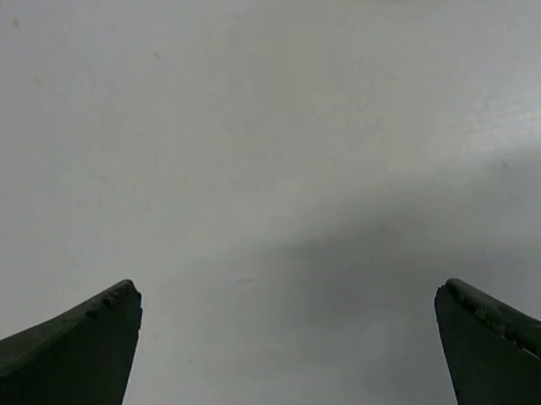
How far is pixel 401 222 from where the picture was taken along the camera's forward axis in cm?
23.9

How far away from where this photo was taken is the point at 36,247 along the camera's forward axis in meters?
0.361

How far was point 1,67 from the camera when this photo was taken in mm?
366

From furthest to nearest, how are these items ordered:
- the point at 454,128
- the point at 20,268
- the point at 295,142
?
the point at 20,268 > the point at 295,142 > the point at 454,128

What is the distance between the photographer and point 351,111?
0.813ft

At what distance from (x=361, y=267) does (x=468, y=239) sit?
0.180ft

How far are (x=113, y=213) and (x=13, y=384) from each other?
25.1cm

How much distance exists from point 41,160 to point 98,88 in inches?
2.86

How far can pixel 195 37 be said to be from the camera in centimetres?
28.8

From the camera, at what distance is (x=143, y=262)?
1.034 feet

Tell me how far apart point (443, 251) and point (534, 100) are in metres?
0.079

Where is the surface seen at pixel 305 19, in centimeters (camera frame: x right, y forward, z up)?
(1.8, 25.6, 9.6)

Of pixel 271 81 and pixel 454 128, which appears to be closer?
pixel 454 128

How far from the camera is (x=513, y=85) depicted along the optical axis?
21.3cm

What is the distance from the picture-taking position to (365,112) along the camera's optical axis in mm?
244

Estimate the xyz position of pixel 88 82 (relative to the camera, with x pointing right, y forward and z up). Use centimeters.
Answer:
(-11.9, 32.8, 7.9)

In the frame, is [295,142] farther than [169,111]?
No

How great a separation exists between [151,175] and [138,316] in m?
0.172

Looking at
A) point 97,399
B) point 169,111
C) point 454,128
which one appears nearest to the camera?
point 97,399

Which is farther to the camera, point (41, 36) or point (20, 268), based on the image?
point (20, 268)

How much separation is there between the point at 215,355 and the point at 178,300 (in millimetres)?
41

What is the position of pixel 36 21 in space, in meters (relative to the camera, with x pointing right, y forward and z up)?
(-0.162, 0.346, 0.125)

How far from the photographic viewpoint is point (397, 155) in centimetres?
23.8
